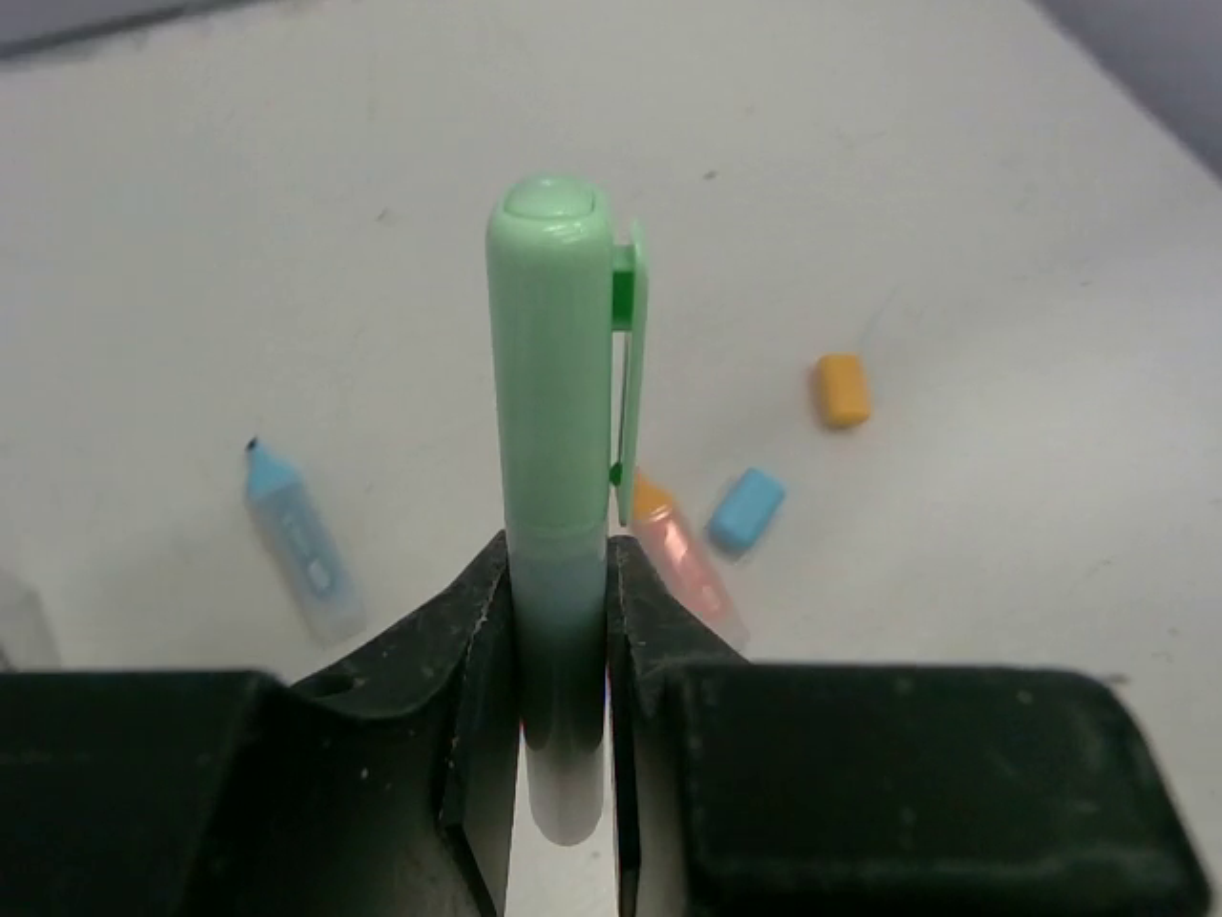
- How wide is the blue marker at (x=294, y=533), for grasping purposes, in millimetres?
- Something like 25 millimetres.
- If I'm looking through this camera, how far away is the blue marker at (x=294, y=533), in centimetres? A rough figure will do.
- That's 34 centimetres.
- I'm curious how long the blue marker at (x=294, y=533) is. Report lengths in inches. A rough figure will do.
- I'd guess 4 inches.
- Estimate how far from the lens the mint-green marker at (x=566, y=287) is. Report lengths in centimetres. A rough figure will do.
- 8 centimetres or so.
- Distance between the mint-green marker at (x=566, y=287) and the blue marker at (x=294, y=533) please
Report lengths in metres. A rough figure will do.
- My estimate is 0.29 metres.
